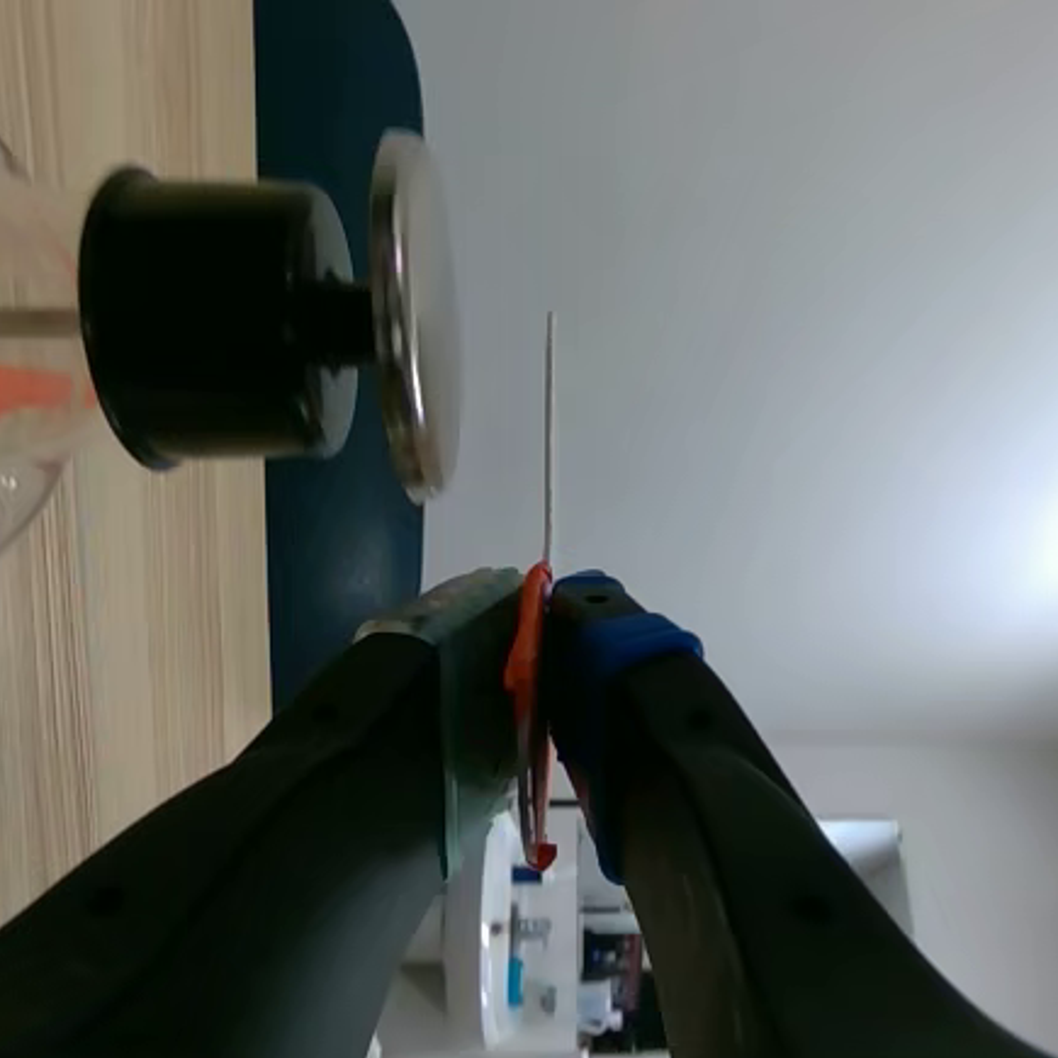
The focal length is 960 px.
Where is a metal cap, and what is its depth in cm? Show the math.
Location: (407, 229)
Endpoints: (398, 131), (432, 497)
Span in the image = sqrt((432 - 398)^2 + (497 - 131)^2) = 368 px
Actual span: about 4.6 cm
Depth = focal length * actual span / span in the image = 960 * 4.6 / 368 = 12.0 cm
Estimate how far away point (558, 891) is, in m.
2.441
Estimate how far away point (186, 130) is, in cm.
40.9
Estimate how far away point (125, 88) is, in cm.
35.4
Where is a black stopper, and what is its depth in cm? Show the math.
Location: (222, 310)
Endpoints: (218, 182), (234, 454)
Span in the image = sqrt((234 - 218)^2 + (454 - 182)^2) = 272 px
Actual span: about 3.4 cm
Depth = focal length * actual span / span in the image = 960 * 3.4 / 272 = 12.0 cm
